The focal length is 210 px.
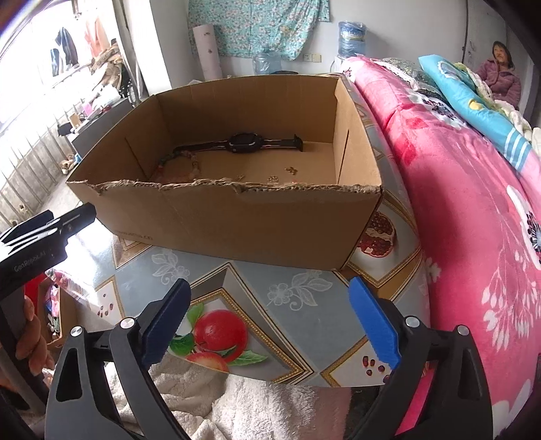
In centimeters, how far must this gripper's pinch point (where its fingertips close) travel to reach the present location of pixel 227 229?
4.9

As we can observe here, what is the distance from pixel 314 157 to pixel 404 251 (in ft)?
0.56

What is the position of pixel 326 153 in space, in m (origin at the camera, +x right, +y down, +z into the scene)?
(0.084, -0.103, 0.282)

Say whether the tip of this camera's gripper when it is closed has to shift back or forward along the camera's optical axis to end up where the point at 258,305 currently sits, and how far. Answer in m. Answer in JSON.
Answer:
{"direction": "forward", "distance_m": 0.045}

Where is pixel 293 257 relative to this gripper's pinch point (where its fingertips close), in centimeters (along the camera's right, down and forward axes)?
(2.0, -0.9, 4.3)

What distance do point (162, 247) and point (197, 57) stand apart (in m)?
2.17

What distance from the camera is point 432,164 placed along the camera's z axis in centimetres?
23.3

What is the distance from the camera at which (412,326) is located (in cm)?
6.0

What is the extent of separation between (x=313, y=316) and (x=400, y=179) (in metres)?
0.23

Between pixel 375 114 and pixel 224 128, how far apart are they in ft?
1.20

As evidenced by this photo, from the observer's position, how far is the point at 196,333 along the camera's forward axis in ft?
0.53

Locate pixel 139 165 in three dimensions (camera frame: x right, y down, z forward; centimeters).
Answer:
(-19.5, -8.8, 26.2)

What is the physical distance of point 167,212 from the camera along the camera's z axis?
0.468 feet

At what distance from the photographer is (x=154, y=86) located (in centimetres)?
134.9

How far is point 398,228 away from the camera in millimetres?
204

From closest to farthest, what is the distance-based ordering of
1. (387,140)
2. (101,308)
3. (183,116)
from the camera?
(101,308)
(183,116)
(387,140)

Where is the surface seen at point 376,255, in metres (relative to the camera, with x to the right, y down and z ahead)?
(0.109, 0.031, 0.190)

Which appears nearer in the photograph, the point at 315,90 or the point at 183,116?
the point at 315,90

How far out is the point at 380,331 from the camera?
0.07 m

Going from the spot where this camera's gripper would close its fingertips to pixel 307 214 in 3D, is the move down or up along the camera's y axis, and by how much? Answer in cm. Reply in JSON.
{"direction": "up", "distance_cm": 4.2}

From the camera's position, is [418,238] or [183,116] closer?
[418,238]

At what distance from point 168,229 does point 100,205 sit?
82mm

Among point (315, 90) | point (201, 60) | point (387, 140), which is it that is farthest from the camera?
point (201, 60)

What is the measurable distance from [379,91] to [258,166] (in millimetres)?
420

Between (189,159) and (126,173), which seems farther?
(189,159)

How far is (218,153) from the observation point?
0.30 meters

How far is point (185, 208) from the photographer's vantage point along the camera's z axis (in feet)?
0.44
